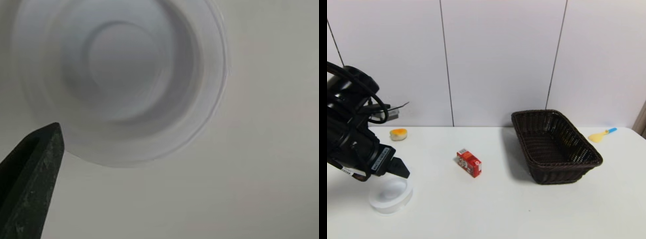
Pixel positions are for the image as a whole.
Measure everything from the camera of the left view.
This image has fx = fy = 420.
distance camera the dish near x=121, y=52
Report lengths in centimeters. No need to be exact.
25
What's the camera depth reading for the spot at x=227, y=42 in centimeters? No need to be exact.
24
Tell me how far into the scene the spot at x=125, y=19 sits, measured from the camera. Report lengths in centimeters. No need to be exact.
24
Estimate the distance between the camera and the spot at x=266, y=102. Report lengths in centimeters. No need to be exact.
25
